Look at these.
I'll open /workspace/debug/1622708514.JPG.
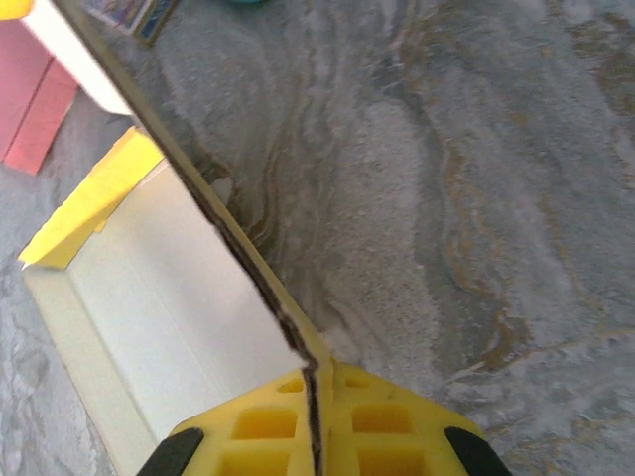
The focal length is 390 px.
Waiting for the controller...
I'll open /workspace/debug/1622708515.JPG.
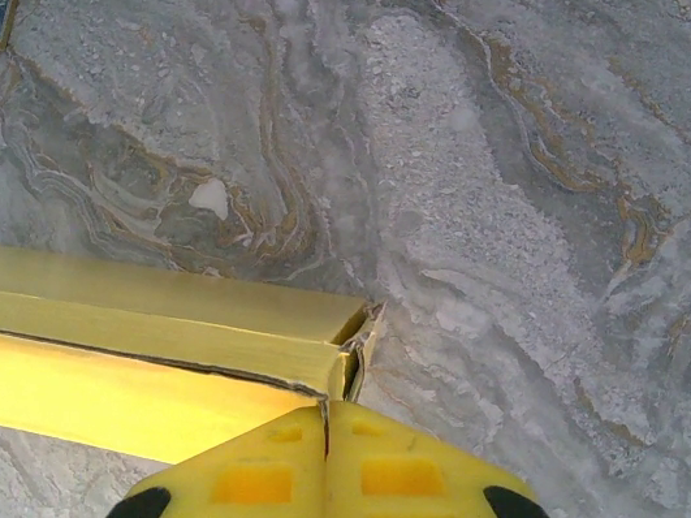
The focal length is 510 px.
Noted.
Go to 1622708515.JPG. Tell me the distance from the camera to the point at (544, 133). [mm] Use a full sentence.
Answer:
The camera sees the point at (544, 133) at a depth of 235 millimeters.
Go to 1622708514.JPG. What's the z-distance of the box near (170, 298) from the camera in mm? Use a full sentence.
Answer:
The box near (170, 298) has a depth from the camera of 261 millimeters.
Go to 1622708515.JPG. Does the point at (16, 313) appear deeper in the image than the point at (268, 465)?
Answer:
yes
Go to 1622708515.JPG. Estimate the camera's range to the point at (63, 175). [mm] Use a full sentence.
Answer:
Seen from the camera, the point at (63, 175) lies at a depth of 259 millimeters.
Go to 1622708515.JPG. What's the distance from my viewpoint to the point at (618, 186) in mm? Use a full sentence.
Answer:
Looking through the camera, the point at (618, 186) is about 231 millimeters away.
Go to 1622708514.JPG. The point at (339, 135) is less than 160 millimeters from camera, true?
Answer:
no
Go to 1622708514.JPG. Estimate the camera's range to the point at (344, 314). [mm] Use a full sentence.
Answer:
The z-distance from the camera to the point at (344, 314) is 230 millimeters.
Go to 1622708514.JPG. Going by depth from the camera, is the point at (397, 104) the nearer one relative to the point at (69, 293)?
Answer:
yes
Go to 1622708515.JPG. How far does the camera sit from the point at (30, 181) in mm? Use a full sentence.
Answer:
The camera is separated from the point at (30, 181) by 261 millimeters.
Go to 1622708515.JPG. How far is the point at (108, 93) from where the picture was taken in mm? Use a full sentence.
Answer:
The estimated depth of the point at (108, 93) from the camera is 258 millimeters.
